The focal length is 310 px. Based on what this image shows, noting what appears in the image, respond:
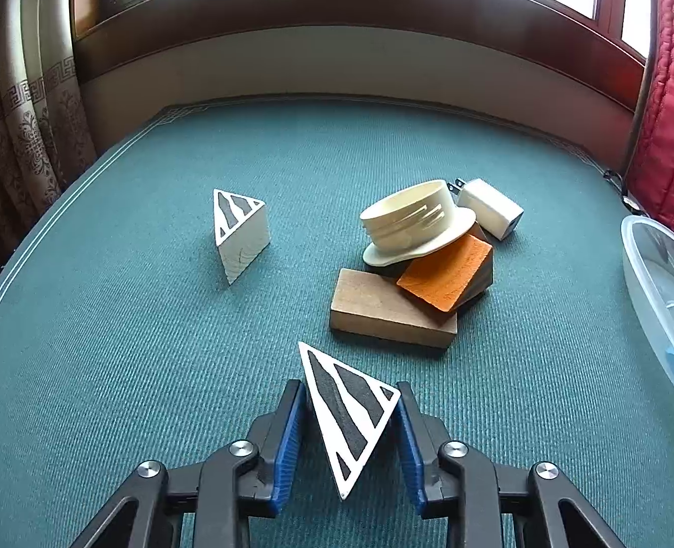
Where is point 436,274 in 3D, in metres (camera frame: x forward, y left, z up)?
(0.140, -0.046, 0.000)

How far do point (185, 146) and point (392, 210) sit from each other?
284mm

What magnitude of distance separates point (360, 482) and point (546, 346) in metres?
0.122

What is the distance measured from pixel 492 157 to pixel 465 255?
0.236 m

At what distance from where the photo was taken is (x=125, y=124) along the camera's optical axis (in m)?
0.456

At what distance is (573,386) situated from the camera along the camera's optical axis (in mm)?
124

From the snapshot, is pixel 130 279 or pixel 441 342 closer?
pixel 441 342

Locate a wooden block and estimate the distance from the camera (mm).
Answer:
(389, 309), 140 mm

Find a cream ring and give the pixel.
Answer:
(414,223)

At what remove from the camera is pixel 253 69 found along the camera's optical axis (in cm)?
40.8

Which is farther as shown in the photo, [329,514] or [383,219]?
[383,219]

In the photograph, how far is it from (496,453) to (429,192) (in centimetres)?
12.3

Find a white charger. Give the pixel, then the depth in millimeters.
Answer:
(491, 207), 193 millimeters

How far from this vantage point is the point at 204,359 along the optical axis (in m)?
0.136

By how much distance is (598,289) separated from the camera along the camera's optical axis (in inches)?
6.82

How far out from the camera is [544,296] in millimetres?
166

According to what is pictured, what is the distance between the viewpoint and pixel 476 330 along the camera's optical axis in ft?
0.490

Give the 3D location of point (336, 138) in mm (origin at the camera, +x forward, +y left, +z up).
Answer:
(306, 1, 142)

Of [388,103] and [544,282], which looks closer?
[544,282]

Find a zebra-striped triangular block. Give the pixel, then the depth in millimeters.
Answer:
(346, 411), 93 millimeters

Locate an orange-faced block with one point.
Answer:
[448,270]

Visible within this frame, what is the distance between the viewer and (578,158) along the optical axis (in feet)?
1.186
